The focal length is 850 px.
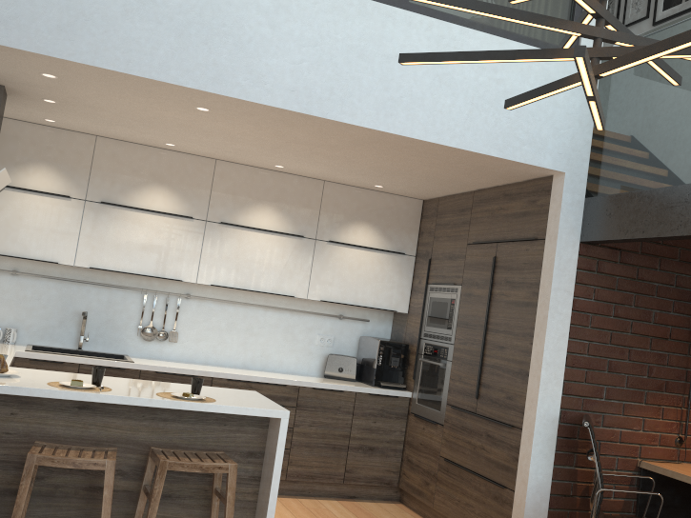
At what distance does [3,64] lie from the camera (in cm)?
438

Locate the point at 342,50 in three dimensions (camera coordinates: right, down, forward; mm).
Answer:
(-15, -1122, 4535)

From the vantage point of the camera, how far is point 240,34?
172 inches

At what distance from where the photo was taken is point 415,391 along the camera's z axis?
654 cm

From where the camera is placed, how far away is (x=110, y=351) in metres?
6.46

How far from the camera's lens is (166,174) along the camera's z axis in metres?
6.29

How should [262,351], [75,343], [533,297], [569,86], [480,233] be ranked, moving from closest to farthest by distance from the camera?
[569,86]
[533,297]
[480,233]
[75,343]
[262,351]

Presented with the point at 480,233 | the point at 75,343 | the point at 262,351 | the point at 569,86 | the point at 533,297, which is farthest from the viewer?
the point at 262,351

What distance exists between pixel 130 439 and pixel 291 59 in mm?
2123

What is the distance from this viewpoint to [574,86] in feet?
6.87

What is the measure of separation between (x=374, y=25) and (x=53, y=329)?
11.1ft

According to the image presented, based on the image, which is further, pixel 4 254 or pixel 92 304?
pixel 92 304

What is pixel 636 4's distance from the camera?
6.80 metres

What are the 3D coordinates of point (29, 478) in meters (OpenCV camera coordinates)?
(-1.37, 0.95, 3.78)

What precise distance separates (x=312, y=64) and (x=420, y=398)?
159 inches

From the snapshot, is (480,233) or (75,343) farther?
(75,343)

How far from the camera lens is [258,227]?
6501mm

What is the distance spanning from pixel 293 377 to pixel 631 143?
122 inches

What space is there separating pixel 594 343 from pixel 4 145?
4.16m

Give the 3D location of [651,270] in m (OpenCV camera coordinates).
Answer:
(1.90, 0.07, 5.17)

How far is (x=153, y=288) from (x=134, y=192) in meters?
0.79

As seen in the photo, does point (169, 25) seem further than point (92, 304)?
No

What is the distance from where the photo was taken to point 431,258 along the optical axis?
21.8 feet
